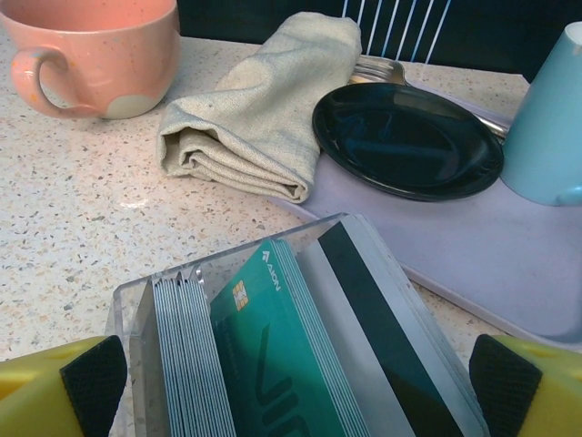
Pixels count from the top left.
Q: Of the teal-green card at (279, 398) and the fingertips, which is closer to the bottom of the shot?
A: The teal-green card at (279, 398)
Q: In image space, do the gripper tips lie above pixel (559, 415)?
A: Yep
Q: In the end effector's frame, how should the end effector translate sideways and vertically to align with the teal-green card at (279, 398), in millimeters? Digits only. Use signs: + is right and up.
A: [-6, -29]
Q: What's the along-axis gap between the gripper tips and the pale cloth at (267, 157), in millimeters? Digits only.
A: 144
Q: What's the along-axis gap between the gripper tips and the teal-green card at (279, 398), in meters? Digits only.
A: 0.009
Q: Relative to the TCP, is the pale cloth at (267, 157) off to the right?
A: Nope
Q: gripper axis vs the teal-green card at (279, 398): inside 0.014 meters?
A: Nope
